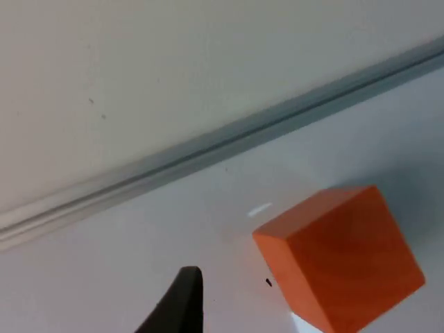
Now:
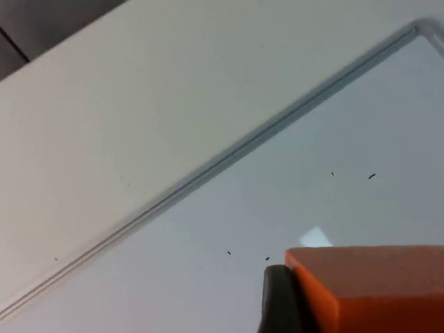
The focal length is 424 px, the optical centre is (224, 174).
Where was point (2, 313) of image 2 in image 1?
out of view
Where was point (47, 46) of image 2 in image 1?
out of view
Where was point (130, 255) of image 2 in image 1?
[81, 256]
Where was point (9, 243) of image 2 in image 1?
out of view
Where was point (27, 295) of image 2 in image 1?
out of view
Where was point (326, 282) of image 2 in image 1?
on the gripper
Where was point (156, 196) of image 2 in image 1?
[152, 154]
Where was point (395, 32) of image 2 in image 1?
out of view
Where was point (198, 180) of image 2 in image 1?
[234, 143]
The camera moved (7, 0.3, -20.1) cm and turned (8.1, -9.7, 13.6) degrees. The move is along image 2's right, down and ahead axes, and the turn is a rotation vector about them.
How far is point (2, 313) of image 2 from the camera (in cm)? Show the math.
Match in image 1: out of view, so can't triangulate
Depth: about 40.0 cm
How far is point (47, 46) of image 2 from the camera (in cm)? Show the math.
Match in image 1: out of view, so can't triangulate
Depth: about 55.7 cm
